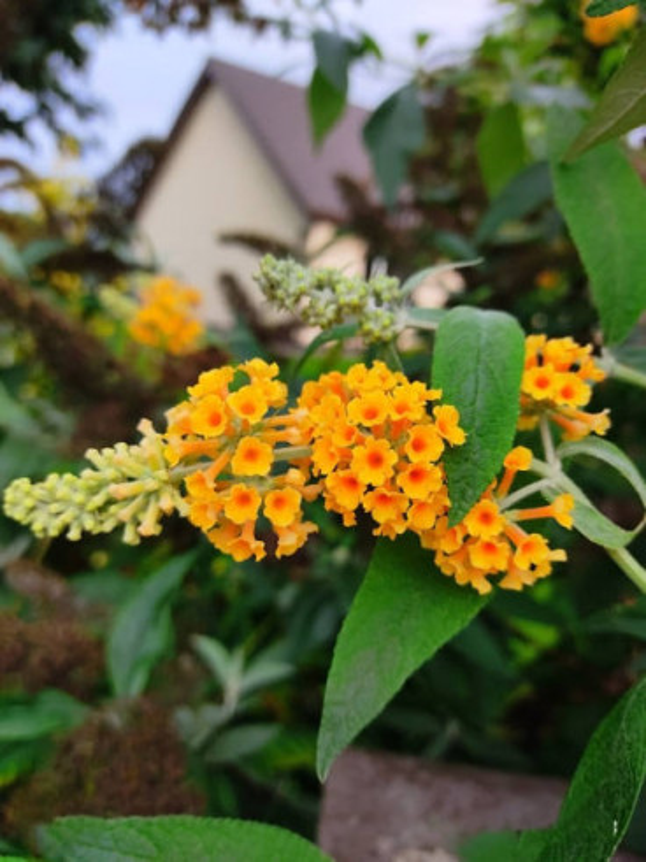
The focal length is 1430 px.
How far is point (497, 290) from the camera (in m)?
0.463
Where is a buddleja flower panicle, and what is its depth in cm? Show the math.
Position in the image: (243, 460)
Opposite edges: (223, 367), (264, 555)
Apparent size = √((264 - 223)² + (555 - 367)²) = 192 px
Physical size ≈ 4.9 cm
Depth = focal length × physical size / apparent size = 1430 × 4.9 / 192 = 36.5 cm
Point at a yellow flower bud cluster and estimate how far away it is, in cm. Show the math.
Position in the image: (334, 297)
Opposite edges: (257, 276), (402, 316)
Apparent size = √((402 - 257)² + (316 - 276)²) = 150 px
Physical size ≈ 4.0 cm
Depth = focal length × physical size / apparent size = 1430 × 4.0 / 150 = 38.1 cm
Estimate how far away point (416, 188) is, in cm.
50.0
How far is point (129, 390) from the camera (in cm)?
44.9
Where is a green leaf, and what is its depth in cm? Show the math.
Position in the image: (388, 638)
Opposite edges: (318, 773), (432, 560)
Apparent size = √((432 - 318)² + (773 - 560)²) = 242 px
Physical size ≈ 6.2 cm
Depth = focal length × physical size / apparent size = 1430 × 6.2 / 242 = 36.6 cm
